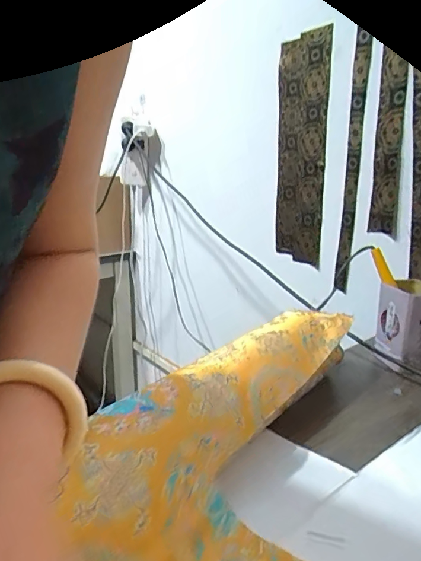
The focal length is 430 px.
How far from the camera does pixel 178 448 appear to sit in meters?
0.354

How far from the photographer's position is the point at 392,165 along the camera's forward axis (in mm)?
644

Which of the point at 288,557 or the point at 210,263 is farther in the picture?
the point at 210,263

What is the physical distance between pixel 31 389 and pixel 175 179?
34.57 inches

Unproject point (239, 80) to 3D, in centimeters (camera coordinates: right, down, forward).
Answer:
(6.0, -40.8, 88.6)

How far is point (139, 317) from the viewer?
1.302 meters

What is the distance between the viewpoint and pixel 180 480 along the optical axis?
0.342m

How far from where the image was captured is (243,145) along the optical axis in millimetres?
897

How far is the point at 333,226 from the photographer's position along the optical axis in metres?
0.735

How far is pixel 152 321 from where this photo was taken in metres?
1.261

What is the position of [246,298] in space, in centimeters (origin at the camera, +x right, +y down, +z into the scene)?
(7.8, 3.9, 93.9)

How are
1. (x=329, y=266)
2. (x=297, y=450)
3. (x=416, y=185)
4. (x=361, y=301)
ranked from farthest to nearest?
1. (x=329, y=266)
2. (x=361, y=301)
3. (x=416, y=185)
4. (x=297, y=450)

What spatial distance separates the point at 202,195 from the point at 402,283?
1.748 feet

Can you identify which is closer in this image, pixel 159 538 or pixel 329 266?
pixel 159 538

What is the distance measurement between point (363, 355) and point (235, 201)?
0.441 meters

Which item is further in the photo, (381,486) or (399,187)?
(399,187)

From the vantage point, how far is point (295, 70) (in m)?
0.768

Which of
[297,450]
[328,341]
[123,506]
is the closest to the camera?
[123,506]

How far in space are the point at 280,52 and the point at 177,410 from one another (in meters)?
0.688

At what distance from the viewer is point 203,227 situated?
3.404 ft

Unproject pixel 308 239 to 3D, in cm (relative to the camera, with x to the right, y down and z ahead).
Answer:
(17.6, -7.3, 78.1)

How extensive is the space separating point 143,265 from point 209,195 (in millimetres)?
355

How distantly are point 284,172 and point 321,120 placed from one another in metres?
0.113
